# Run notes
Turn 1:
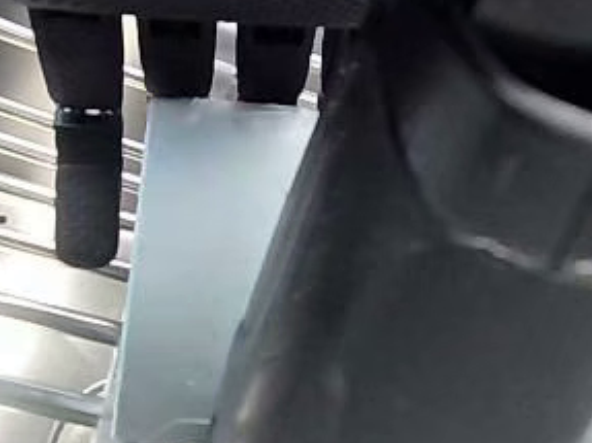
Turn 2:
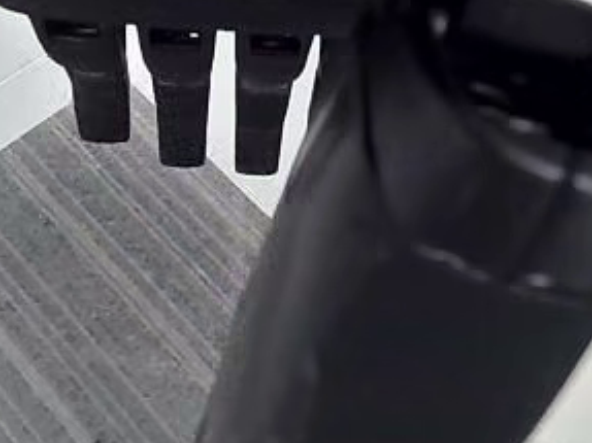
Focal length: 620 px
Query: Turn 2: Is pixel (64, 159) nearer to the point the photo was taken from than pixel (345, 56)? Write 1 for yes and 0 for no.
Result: 0
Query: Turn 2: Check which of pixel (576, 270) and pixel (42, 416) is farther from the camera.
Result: pixel (42, 416)
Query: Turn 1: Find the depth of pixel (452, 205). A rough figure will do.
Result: approx. 2 inches
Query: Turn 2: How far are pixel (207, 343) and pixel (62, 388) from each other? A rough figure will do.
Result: approx. 6 inches
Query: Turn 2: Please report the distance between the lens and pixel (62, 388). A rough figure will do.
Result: approx. 25 inches
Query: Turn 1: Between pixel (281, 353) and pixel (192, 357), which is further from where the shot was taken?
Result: pixel (192, 357)
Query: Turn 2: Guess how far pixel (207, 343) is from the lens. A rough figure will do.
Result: approx. 25 inches
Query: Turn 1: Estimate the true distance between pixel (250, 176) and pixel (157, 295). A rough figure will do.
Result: approx. 1 inch
